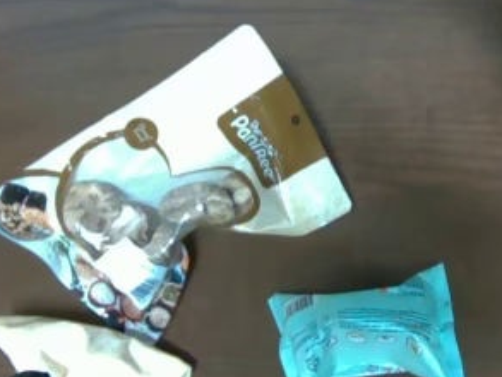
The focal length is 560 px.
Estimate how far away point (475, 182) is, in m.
0.431
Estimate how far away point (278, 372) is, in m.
0.384
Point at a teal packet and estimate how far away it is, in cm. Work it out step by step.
Position in the image: (372, 333)
Edges: (282, 356), (452, 325)
Apparent span = sqrt((452 - 282)^2 + (356 - 325)^2) = 173 px
Physical span ≈ 11.0 cm
Distance from the camera = focal length * physical span / apparent span = 560 * 11.0 / 173 = 35.6 cm
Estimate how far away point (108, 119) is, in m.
0.396
